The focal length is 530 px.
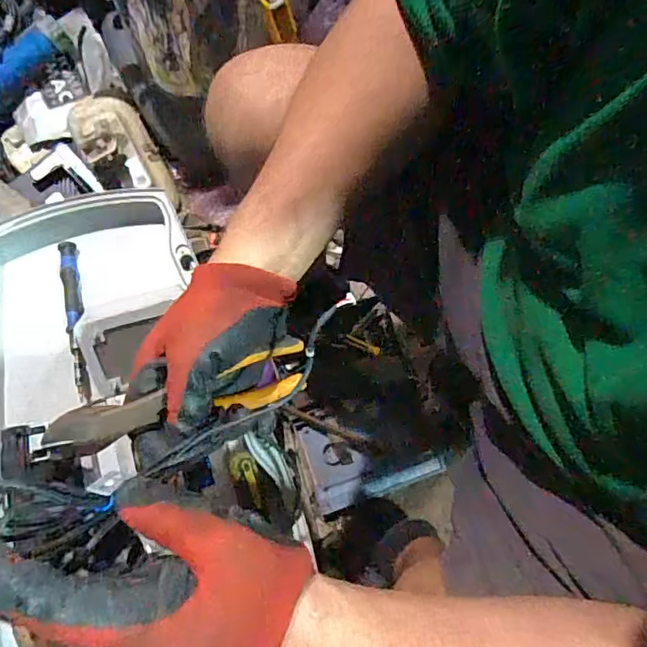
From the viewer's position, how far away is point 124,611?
223 millimetres

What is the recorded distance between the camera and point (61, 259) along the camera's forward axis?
534mm

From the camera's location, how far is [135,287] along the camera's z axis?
1.772 feet

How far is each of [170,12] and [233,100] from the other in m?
0.63

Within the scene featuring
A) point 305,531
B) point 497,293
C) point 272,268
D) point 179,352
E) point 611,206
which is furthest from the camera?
point 305,531

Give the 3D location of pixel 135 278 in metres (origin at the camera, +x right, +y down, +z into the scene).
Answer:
(-0.194, -0.047, 0.543)

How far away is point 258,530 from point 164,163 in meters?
0.80

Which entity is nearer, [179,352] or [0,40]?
[179,352]

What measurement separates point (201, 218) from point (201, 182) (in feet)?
0.28

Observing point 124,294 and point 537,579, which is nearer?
point 537,579

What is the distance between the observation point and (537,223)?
1.083 ft

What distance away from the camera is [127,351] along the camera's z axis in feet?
1.63

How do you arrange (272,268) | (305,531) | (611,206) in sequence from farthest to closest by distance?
(305,531) → (272,268) → (611,206)

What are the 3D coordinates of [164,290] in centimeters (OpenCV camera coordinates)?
(-16.2, -3.3, 53.6)

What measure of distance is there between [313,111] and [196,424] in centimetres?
22.2

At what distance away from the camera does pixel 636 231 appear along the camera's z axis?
0.920 ft

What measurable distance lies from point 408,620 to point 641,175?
0.25 m

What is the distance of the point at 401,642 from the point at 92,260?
17.91 inches

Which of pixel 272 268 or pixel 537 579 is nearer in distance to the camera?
pixel 272 268

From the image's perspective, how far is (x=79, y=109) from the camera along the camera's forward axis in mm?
880

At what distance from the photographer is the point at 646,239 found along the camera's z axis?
0.28 metres

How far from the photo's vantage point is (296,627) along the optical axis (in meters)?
0.25

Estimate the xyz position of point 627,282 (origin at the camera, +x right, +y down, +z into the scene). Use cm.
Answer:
(16.7, -2.2, 29.8)
